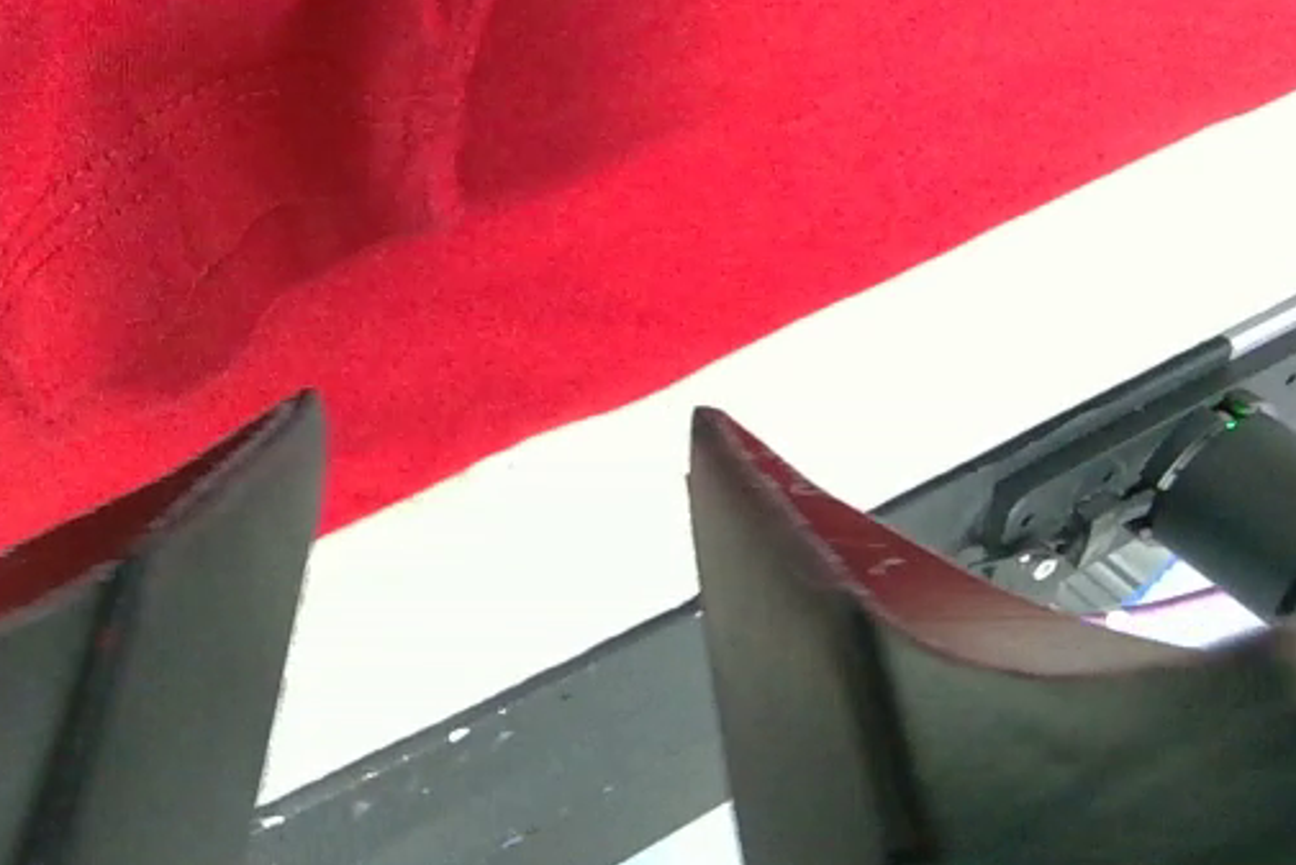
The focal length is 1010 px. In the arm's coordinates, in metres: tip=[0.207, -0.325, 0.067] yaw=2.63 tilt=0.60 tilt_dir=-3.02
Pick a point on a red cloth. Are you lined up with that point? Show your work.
Red cloth: at (452, 55)
Spot straight below the gripper: (385, 277)
Error right in the image ≈ 0.014 m
Error up in the image ≈ 0.041 m
Image right, in the arm's axes = (cos(yaw), sin(yaw)) = (cos(2.63), sin(2.63)) = (-0.872, 0.490)
Image up, in the arm's axes = (-sin(yaw), cos(yaw)) = (-0.490, -0.872)
Move = error right × image right + error up × image up = 0.014 × (-0.872, 0.490) + 0.041 × (-0.490, -0.872) = (-0.032, -0.029) m
Target = tip + move = (0.207, -0.325) + (-0.032, -0.029) = (0.175, -0.354) m
Distance to move = √((-0.032)² + (-0.029)²) = 0.043 m
Lined up (within 0.02 m)? 0.043 ≥ 0.02, so no
